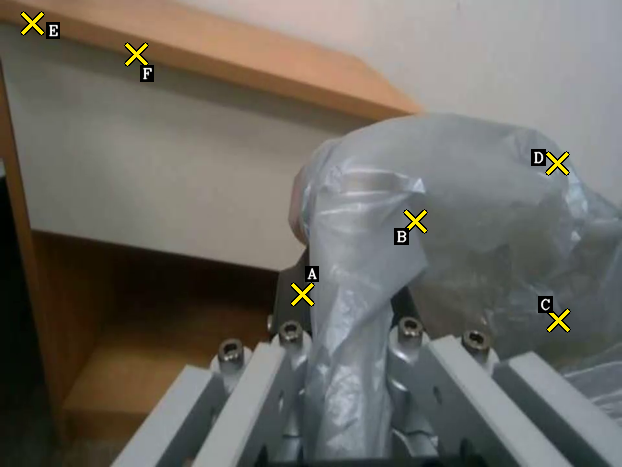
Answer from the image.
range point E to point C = 38 centimeters
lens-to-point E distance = 25 centimeters
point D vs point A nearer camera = point A
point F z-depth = 26 centimeters
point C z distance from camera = 15 centimeters
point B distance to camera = 13 centimeters
